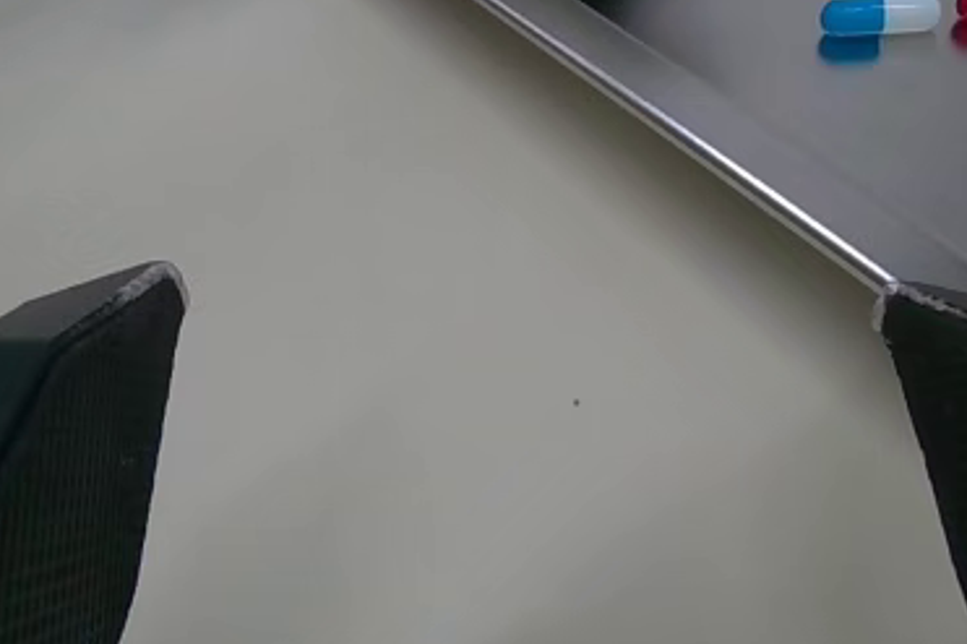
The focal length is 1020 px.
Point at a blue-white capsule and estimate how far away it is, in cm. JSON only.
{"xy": [877, 11], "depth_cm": 19.3}
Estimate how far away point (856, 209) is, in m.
0.149
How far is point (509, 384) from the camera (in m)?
0.163
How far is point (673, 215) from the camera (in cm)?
18.1
